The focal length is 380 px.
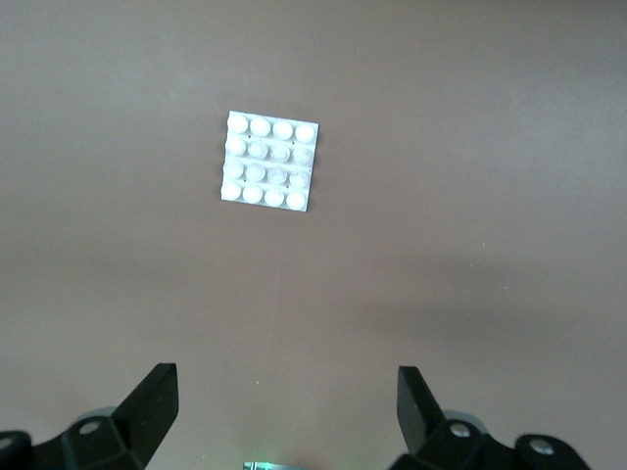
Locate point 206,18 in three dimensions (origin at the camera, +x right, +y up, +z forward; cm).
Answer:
(-15.1, 30.0, 51.7)

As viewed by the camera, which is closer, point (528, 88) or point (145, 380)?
point (145, 380)

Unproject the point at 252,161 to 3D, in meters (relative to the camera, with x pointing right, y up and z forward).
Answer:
(-0.093, 0.110, 0.552)

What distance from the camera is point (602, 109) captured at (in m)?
0.530

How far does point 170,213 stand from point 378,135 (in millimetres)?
330

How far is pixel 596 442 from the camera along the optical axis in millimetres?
636

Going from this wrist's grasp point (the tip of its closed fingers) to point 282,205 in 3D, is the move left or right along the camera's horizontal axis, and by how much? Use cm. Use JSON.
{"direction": "left", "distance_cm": 3.9}

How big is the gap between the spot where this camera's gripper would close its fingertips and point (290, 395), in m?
0.510

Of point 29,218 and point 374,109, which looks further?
point 29,218

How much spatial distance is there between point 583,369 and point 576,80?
0.448 meters

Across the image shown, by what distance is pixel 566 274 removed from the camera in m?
0.579

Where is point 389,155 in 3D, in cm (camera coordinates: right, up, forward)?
(10.6, 11.8, 54.9)

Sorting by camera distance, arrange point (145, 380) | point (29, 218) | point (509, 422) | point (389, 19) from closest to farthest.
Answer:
point (145, 380) → point (389, 19) → point (29, 218) → point (509, 422)

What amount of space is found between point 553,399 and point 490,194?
366mm

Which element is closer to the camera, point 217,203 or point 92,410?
point 217,203

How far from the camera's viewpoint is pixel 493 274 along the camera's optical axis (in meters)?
0.581

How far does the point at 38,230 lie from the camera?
58.1 cm

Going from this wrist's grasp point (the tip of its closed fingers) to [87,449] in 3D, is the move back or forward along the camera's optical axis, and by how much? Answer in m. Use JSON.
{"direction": "back", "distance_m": 0.067}

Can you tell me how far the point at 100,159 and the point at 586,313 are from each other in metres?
0.782

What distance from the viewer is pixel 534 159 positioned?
54.6 centimetres

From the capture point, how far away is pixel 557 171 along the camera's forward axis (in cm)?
54.9

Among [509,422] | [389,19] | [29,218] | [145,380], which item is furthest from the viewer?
[509,422]

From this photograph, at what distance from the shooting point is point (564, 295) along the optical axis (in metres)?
0.586

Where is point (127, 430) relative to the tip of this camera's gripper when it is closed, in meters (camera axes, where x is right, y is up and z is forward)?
(-0.046, 0.001, -0.051)

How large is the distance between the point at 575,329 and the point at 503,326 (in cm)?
11.5

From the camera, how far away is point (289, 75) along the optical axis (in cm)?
53.1

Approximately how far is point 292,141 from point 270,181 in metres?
0.066
